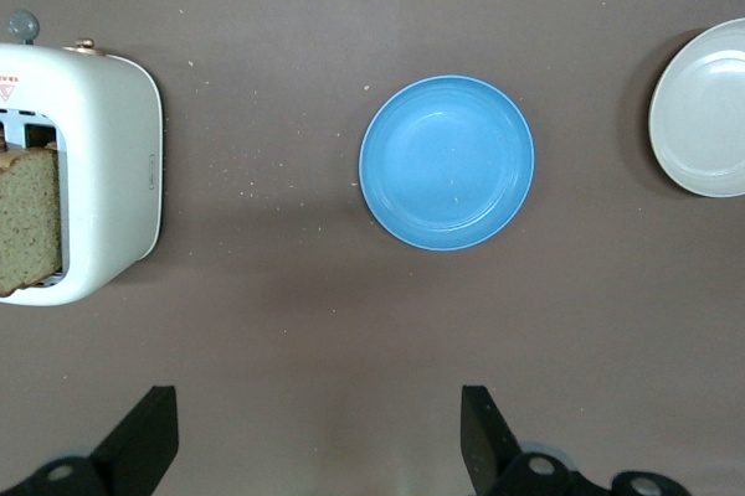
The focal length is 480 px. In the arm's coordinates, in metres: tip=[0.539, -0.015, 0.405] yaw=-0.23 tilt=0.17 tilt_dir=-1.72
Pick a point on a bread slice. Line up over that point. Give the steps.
Bread slice: at (6, 207)
Spot straight below the gripper: (337, 176)
Gap right in the image ≈ -0.244 m
Gap up in the image ≈ 0.021 m (measured in the arm's xy plane; from this camera angle, the point appears below the landing spot)
Image right, in the arm's axes = (cos(yaw), sin(yaw)) = (cos(-0.23), sin(-0.23)) = (0.974, -0.228)
Image up, in the arm's axes = (-sin(yaw), cos(yaw)) = (0.228, 0.974)
Move = gap right · image right + gap up · image up = -0.244 · (0.974, -0.228) + 0.021 · (0.228, 0.974) = (-0.233, 0.076) m
Target = tip + move = (0.539, -0.015) + (-0.233, 0.076) = (0.306, 0.061) m
Length of the move = √((-0.233)² + 0.076²) = 0.245 m
Lined up before moving (within 0.02 m)? 0.245 ≥ 0.02, so no
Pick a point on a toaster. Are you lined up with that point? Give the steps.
Toaster: at (78, 97)
Spot straight below the gripper: (337, 176)
Gap right in the image ≈ -0.204 m
Gap up in the image ≈ 0.099 m
Image right, in the arm's axes = (cos(yaw), sin(yaw)) = (cos(-0.23), sin(-0.23)) = (0.974, -0.228)
Image up, in the arm's axes = (-sin(yaw), cos(yaw)) = (0.228, 0.974)
Move = gap right · image right + gap up · image up = -0.204 · (0.974, -0.228) + 0.099 · (0.228, 0.974) = (-0.176, 0.143) m
Target = tip + move = (0.539, -0.015) + (-0.176, 0.143) = (0.363, 0.128) m
Length of the move = √((-0.176)² + 0.143²) = 0.227 m
Lined up (within 0.02 m)? 0.227 ≥ 0.02, so no
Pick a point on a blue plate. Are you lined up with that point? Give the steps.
Blue plate: at (448, 155)
Spot straight below the gripper: (337, 176)
Gap right in the image ≈ 0.129 m
Gap up in the image ≈ 0.022 m
Image right, in the arm's axes = (cos(yaw), sin(yaw)) = (cos(-0.23), sin(-0.23)) = (0.974, -0.228)
Image up, in the arm's axes = (-sin(yaw), cos(yaw)) = (0.228, 0.974)
Move = gap right · image right + gap up · image up = 0.129 · (0.974, -0.228) + 0.022 · (0.228, 0.974) = (0.131, -0.008) m
Target = tip + move = (0.539, -0.015) + (0.131, -0.008) = (0.670, -0.023) m
Length of the move = √(0.131² + (-0.008)²) = 0.131 m
Lined up (within 0.02 m)? 0.131 ≥ 0.02, so no
